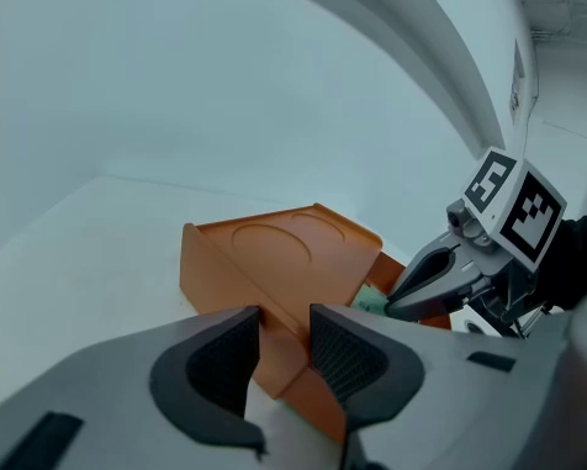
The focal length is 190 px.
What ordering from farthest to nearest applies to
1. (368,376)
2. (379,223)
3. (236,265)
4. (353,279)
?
1. (379,223)
2. (353,279)
3. (236,265)
4. (368,376)

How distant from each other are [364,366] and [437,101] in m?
1.011

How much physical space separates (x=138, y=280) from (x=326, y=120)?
1.795 feet

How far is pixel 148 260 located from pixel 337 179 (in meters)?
0.547

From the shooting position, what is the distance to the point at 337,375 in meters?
0.090

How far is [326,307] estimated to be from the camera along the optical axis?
106 mm

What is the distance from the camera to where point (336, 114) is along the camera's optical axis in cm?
46.4

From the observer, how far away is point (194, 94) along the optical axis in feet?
1.021

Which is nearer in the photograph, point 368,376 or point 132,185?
point 368,376

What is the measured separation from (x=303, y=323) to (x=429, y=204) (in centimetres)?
111.2

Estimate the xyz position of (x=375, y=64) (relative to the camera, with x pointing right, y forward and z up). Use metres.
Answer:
(0.266, 0.419, 0.523)

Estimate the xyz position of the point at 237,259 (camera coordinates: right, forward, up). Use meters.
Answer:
(-0.046, 0.150, -0.021)

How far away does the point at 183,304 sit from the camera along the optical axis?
0.179m

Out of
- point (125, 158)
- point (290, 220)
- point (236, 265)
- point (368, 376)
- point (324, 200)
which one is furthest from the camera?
point (324, 200)

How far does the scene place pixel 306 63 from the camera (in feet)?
1.183

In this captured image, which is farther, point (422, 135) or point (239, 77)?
point (422, 135)

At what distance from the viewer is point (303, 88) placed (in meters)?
0.394

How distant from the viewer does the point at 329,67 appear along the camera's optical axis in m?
0.384

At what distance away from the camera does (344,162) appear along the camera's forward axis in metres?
0.558

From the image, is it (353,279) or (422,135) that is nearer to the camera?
(353,279)

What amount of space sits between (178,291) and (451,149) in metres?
1.267

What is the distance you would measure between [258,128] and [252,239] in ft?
1.158

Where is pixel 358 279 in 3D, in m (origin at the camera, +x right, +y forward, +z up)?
(0.067, 0.188, -0.047)
